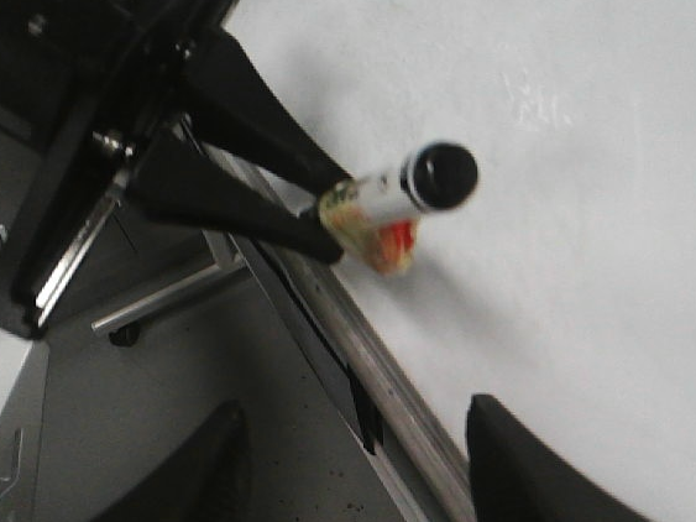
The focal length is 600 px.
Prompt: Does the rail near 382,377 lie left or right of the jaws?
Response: Right.

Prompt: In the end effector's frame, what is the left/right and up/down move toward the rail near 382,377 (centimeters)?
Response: 1.0 cm to the right and 6.4 cm down.

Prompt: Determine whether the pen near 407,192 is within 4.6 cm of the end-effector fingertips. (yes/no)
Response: No.

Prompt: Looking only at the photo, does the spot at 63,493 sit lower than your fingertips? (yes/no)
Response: Yes.

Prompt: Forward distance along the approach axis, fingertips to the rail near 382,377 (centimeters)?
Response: 13.5 cm.

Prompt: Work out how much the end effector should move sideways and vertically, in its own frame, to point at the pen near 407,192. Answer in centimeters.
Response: 1.1 cm to the right and 3.8 cm up.

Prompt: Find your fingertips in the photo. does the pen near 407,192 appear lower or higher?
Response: Higher.

